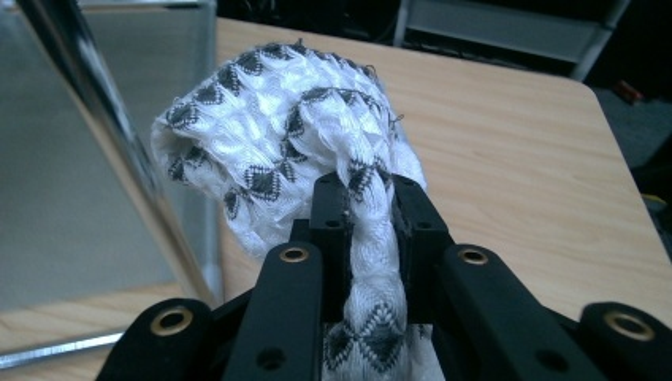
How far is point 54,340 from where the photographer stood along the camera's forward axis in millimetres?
164

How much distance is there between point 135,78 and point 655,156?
1.349 metres

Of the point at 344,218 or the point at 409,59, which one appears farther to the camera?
the point at 409,59

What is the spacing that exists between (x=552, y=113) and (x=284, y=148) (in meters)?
0.322

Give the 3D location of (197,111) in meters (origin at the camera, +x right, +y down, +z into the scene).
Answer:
(-0.041, -0.023, 0.103)

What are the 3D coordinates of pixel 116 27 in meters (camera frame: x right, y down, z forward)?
(-0.268, -0.199, 0.418)

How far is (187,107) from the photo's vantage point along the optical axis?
0.344ft

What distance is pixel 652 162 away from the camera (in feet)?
3.391

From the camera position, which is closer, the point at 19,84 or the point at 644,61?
the point at 19,84

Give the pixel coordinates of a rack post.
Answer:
[95, 102]

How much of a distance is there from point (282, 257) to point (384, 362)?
30mm

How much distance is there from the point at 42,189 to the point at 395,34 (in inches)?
60.18

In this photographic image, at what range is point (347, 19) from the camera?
157.9cm

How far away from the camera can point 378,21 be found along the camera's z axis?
5.191 ft

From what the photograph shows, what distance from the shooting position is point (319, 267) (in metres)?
0.067

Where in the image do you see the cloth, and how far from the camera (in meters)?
[276, 111], 0.108 meters

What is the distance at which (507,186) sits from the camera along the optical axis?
0.833 ft

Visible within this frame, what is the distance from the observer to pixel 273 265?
68mm
